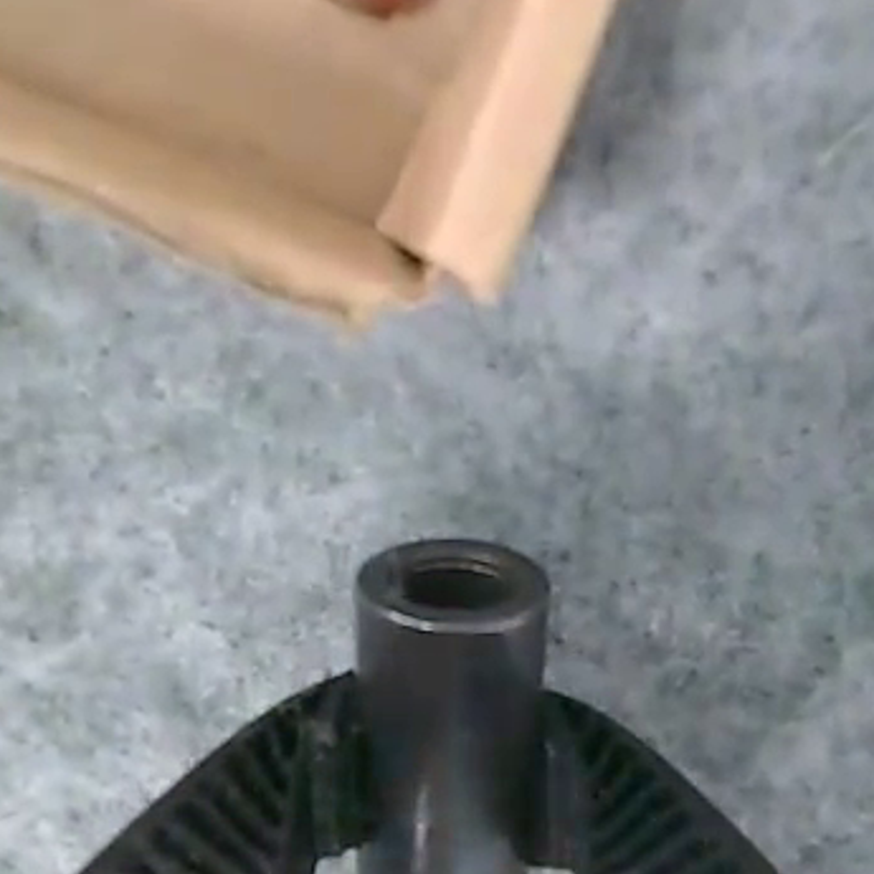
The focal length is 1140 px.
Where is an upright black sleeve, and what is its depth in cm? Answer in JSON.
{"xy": [452, 685], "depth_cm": 10.5}
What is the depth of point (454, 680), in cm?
10.5
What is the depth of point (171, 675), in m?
0.12
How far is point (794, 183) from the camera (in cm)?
11.9
